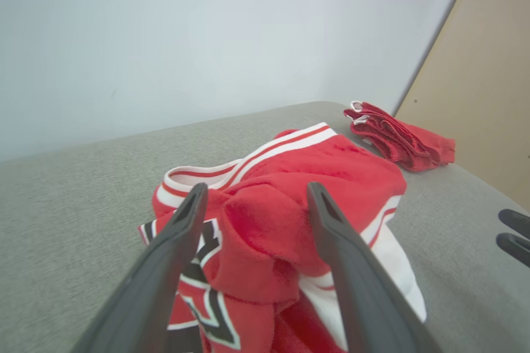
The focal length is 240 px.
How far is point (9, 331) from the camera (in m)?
0.121
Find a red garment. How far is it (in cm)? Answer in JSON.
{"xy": [409, 145], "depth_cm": 34.1}
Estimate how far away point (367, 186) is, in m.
0.143
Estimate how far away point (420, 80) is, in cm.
105.6
